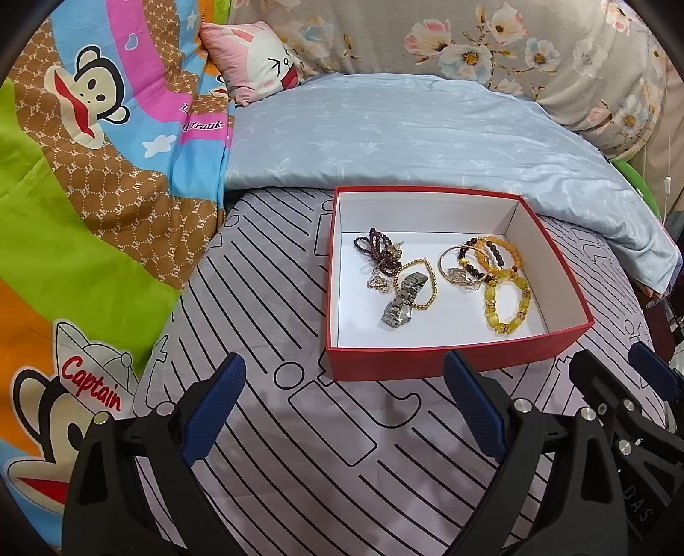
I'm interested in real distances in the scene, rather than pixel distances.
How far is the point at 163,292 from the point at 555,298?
1.537 feet

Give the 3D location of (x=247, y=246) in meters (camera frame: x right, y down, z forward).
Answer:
(-0.117, -0.039, 0.309)

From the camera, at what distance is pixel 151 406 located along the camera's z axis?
18.0 cm

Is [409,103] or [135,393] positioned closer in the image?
[135,393]

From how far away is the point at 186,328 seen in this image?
23.5cm

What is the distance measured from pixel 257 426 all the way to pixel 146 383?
0.430 feet

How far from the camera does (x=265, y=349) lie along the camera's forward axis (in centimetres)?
22.3

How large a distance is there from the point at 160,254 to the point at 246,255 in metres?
0.16

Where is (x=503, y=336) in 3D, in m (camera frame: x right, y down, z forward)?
(0.156, 0.057, 0.217)

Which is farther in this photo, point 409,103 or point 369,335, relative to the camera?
point 409,103

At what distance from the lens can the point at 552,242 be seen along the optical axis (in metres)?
0.21

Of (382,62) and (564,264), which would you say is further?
(382,62)

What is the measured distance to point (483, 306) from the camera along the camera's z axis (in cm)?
24.0

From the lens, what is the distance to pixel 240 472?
0.506ft

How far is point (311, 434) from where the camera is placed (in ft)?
0.58

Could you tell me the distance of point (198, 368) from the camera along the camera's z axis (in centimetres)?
20.9

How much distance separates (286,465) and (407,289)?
0.616ft

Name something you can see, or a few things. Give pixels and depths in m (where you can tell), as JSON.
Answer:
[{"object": "cartoon-monkey blanket", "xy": [86, 180]}, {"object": "silver watch", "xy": [404, 300], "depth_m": 0.245}, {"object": "dark purple bead bracelet", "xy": [378, 250]}, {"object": "pale blue quilt", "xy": [411, 137], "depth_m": 0.422}, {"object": "striped grey bed sheet", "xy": [325, 453], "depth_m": 0.166}, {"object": "thin gold bead bracelet", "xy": [430, 282]}]
